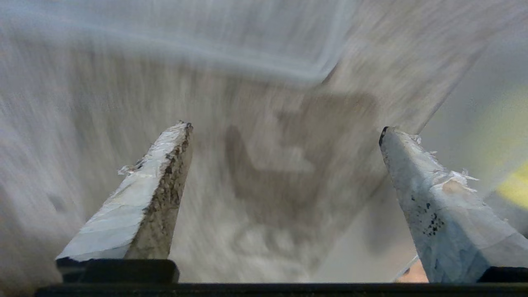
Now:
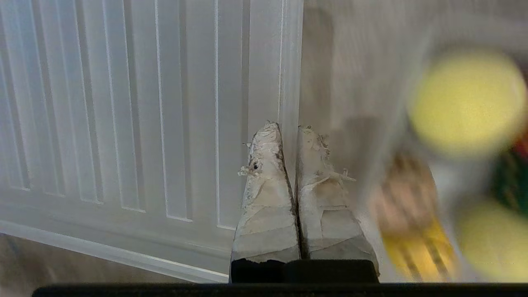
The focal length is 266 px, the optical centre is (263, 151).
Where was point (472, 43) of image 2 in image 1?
out of view
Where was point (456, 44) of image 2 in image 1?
out of view
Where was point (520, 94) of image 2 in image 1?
out of view
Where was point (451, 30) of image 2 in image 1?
out of view
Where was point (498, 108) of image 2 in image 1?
out of view
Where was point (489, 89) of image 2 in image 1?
out of view
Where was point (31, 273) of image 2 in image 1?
out of view
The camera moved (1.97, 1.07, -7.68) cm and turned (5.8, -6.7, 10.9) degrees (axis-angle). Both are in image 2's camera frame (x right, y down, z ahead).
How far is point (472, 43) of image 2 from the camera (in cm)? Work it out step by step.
Same point in image 1: out of view, so can't triangulate
Depth ≈ 20.1 cm
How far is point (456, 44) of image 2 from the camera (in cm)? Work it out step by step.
Same point in image 1: out of view, so can't triangulate
Depth ≈ 20.4 cm
